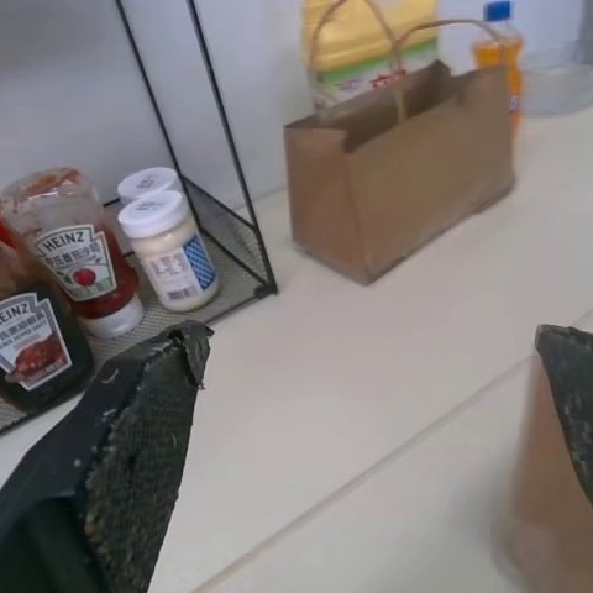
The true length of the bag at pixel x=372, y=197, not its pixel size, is 9.0 in.
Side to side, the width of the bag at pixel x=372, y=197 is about 5.8 in.
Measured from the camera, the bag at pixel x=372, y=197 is 15.6 in away.
